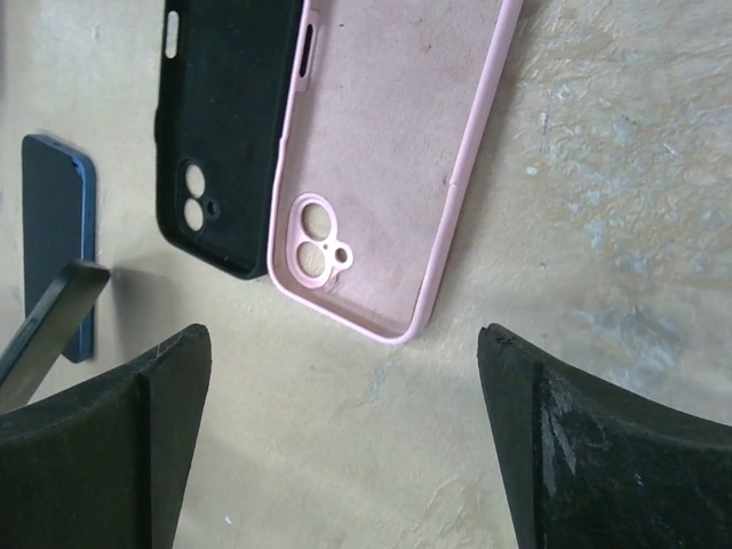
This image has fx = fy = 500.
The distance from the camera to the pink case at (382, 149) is 188 mm.
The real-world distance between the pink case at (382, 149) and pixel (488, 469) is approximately 131 mm.
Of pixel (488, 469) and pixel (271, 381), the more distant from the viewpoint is pixel (271, 381).
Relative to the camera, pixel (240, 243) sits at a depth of 234 mm.
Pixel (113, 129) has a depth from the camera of 272 mm.
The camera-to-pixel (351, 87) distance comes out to 189 mm.
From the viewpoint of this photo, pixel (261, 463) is 268 mm away.
